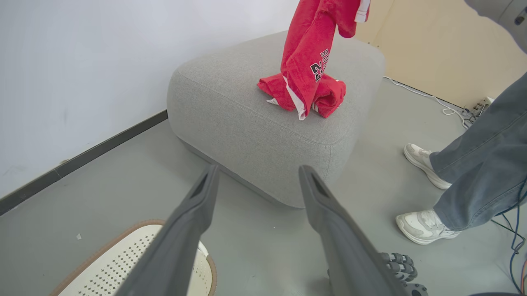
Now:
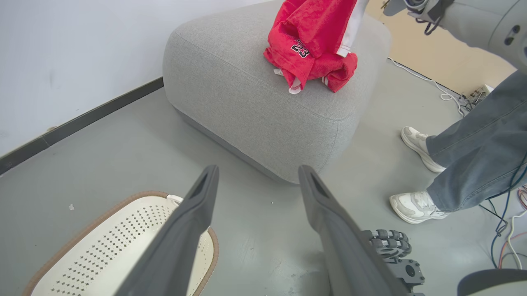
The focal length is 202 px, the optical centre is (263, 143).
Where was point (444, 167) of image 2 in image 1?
[450, 184]
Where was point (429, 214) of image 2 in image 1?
[438, 233]
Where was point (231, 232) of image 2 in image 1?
[232, 259]
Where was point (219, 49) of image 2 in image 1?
[217, 84]
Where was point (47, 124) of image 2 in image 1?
[60, 158]
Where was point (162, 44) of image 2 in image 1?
[167, 80]
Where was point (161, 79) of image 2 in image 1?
[165, 112]
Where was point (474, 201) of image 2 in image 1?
[483, 218]
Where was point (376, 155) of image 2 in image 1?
[379, 174]
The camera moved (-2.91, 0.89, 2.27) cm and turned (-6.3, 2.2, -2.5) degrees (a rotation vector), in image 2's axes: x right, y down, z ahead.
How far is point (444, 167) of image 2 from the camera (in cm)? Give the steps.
Same point in image 1: (450, 184)
Lens distortion: too large to triangulate
Depth by eye: about 90.8 cm
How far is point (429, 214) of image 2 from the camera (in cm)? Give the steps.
Same point in image 1: (438, 233)
Lens distortion: too large to triangulate
Depth by eye: about 71.7 cm
